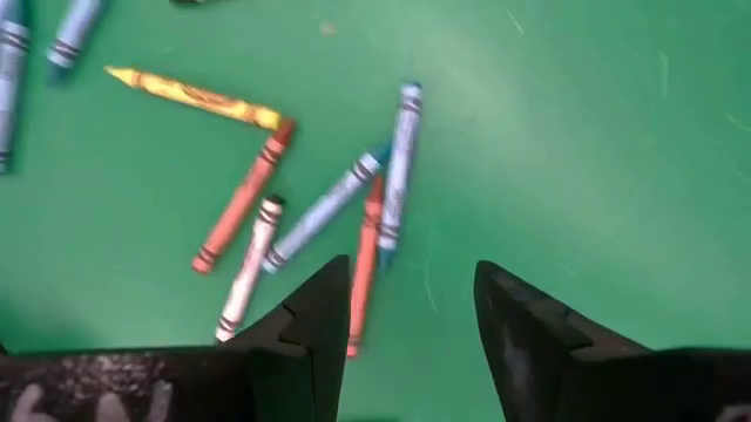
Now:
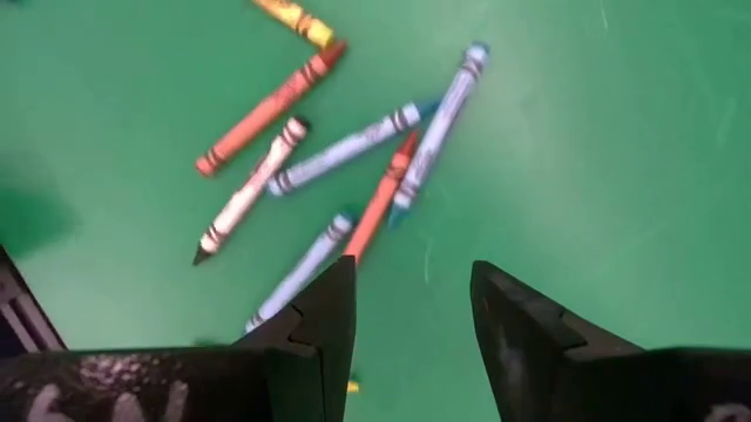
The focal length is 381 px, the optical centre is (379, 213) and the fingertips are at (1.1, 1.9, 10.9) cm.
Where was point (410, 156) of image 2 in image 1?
[381, 200]
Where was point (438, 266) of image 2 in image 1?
[440, 294]
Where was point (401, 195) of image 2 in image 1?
[384, 238]
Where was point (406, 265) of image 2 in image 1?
[410, 302]
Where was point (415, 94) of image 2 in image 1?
[368, 143]
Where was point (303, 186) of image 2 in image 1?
[294, 258]
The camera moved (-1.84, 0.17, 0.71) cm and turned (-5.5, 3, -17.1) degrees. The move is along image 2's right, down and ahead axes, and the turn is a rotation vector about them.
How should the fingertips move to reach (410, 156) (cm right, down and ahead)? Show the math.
In image 1: (381, 200)
Lens distortion: small
With the camera's turn undone = (381, 200) rotated by (5.5, -3, 17.1) degrees = (370, 162)
Disparity in x = 370 - 410 = -40 px
Pixels from centre = 370 - 379 = -9 px
Depth = (focal length * move right - pixels from centre * move ahead) / disparity = (381 * (-1.84) - (-9) * 0.71) / (-40) = (-701.04 - (-6.39)) / (-40) = -694.65 / (-40) = 17.4 cm
Right of the camera = (x - centre x) * depth / focal length = (410 - 379) * 17.4 / 381 = 1.4 cm
Down from the camera = (y - centre y) * depth / focal length = (156 - 213) * 17.4 / 381 = -2.6 cm
Offset = (right, down, depth) - fingertips = (1.4, -2.6, 17.4) - (1.1, 1.9, 10.9) = (0.3, -4.5, 6.5) cm
Between the fingers? no
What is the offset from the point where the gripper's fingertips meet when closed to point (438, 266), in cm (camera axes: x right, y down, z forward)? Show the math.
In image 1: (440, 294)
Lens distortion: small
With the camera's turn undone = (440, 294) rotated by (5.5, -3, 17.1) degrees = (399, 268)
Disparity in x = 399 - 438 = -39 px
Pixels from centre = 399 - 379 = 20 px
Depth = (focal length * move right - pixels from centre * move ahead) / disparity = (381 * (-1.84) - 20 * 0.71) / (-39) = (-701.04 - 14.2) / (-39) = -715.24 / (-39) = 18.3 cm
Right of the camera = (x - centre x) * depth / focal length = (438 - 379) * 18.3 / 381 = 2.8 cm
Down from the camera = (y - centre y) * depth / focal length = (266 - 213) * 18.3 / 381 = 2.5 cm
Offset = (right, down, depth) - fingertips = (2.8, 2.5, 18.3) - (1.1, 1.9, 10.9) = (1.7, 0.6, 7.4) cm
Between the fingers? no
